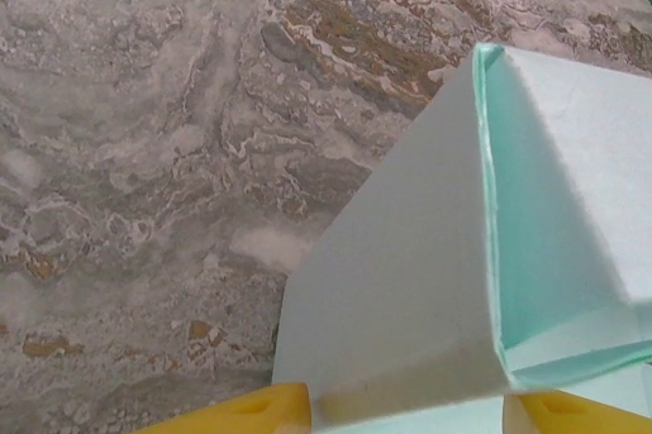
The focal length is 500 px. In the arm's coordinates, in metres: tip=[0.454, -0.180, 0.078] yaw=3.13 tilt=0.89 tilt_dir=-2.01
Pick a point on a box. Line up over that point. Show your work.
Box: pixel (405, 287)
Spot straight below the gripper: (314, 407)
Error right in the picture ≈ -0.010 m (measured in the arm's xy plane; from this camera angle, the point appears right of the landing spot)
Error up in the picture ≈ 0.019 m
Picture right, in the arm's axes = (cos(yaw), sin(yaw)) = (cos(3.13), sin(3.13)) = (-1.000, 0.012)
Picture up, in the arm's axes = (-sin(yaw), cos(yaw)) = (-0.012, -1.000)
Move = error right · picture right + error up · picture up = -0.010 · (-1.000, 0.012) + 0.019 · (-0.012, -1.000) = (0.010, -0.019) m
Target = tip + move = (0.454, -0.180) + (0.010, -0.019) = (0.464, -0.199) m
Length of the move = √(0.010² + (-0.019)²) = 0.021 m
Lined up already (within 0.02 m)? 0.021 ≥ 0.02, so no
